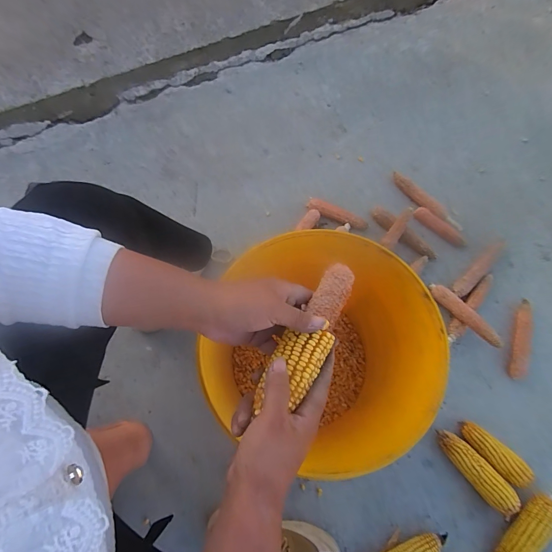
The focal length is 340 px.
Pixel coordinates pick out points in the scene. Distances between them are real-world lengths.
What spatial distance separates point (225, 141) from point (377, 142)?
385 mm

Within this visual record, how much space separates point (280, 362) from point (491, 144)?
90.6 cm

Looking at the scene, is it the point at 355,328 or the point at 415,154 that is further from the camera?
the point at 415,154

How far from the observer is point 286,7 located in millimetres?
1004

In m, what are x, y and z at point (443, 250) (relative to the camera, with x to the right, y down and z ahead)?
(0.384, -0.056, 0.821)

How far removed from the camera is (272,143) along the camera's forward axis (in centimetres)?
88.9

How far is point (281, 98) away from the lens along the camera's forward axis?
36.40 inches

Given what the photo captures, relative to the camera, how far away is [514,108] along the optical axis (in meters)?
0.952

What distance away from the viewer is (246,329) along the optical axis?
30.7cm

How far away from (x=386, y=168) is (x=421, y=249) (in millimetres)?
230

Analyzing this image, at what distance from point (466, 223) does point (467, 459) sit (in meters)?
0.512

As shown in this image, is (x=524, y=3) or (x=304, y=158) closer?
(x=304, y=158)

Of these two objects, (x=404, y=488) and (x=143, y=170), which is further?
(x=143, y=170)

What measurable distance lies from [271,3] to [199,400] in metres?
1.080

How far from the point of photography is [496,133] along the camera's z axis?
92.8cm

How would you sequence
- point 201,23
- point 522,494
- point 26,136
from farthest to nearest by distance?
point 201,23, point 26,136, point 522,494

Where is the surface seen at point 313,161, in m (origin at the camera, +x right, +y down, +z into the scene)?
(0.090, -0.282, 0.879)

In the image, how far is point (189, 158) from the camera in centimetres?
87.3

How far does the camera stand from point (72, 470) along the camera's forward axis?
8.93 inches

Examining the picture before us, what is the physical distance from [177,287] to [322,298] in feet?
0.466

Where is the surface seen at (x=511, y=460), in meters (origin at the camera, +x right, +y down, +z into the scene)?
(0.441, 0.349, 0.653)

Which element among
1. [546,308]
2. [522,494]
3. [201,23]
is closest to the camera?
[522,494]

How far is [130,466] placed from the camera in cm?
60.5
